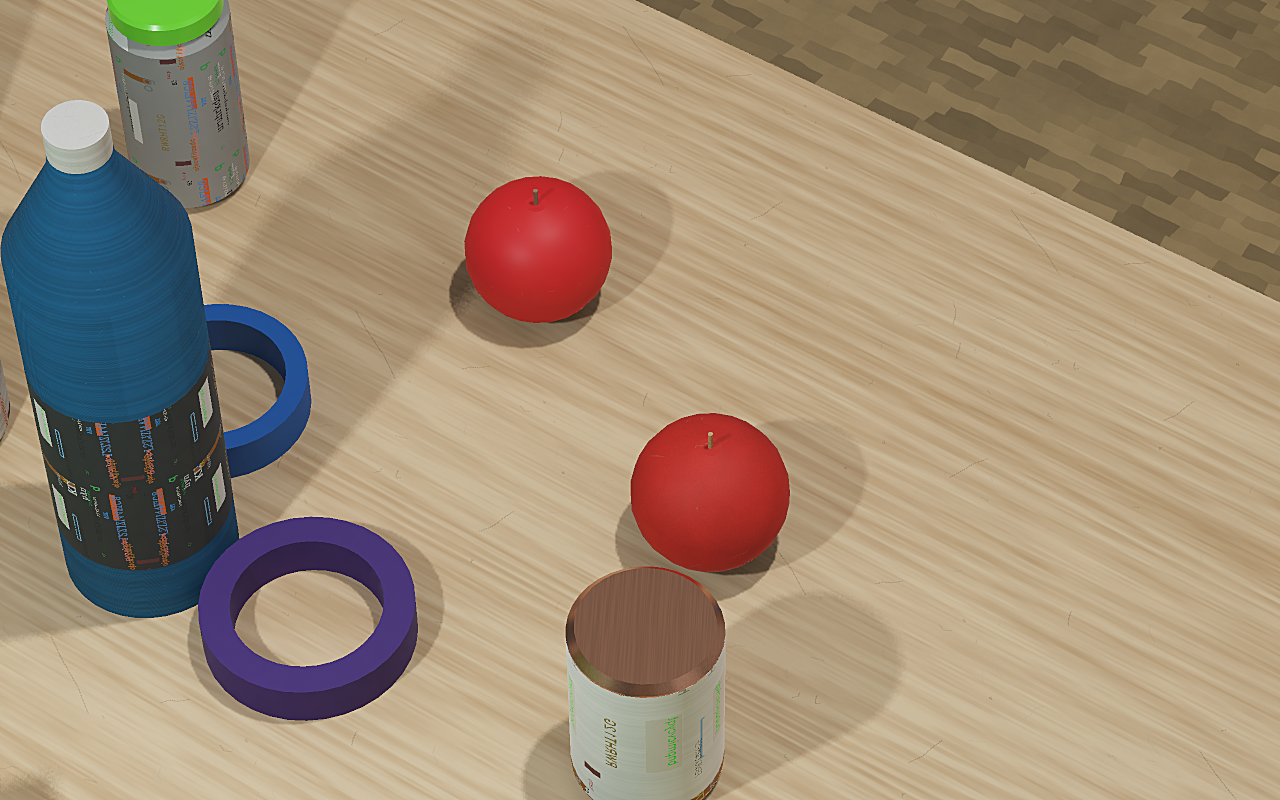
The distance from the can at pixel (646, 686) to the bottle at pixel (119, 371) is 0.9 feet.
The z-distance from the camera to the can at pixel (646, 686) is 5.7 feet.
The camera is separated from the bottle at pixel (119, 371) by 5.7 feet.
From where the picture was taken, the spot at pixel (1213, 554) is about 6.2 feet away.
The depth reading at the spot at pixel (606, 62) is 7.0 feet.
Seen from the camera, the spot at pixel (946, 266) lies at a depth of 6.7 feet.
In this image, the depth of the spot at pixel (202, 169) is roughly 6.7 feet.
